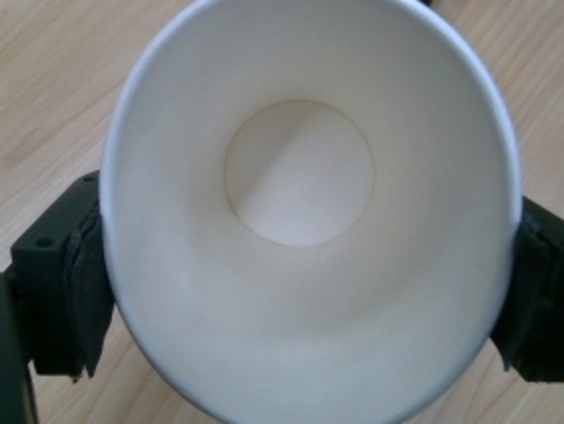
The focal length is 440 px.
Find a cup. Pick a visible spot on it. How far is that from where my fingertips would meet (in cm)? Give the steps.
Where the fingertips would meet: pixel (276, 195), depth ≈ 11.2 cm
Cup: pixel (303, 209), depth ≈ 14.2 cm
Forward = object depth − fingertip depth = 14.2 − 11.2 = 3.0 cm
Right of the fingertips ≈ 1.1 cm
Down from the fingertips ≈ 0.5 cm
Straight-line distance = √(forward² + right² + down²) = √(3.0² + 1.1² + 0.5²) = 3.2 cm
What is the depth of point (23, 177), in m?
0.189
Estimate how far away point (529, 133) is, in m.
0.218
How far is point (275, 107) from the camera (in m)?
0.135
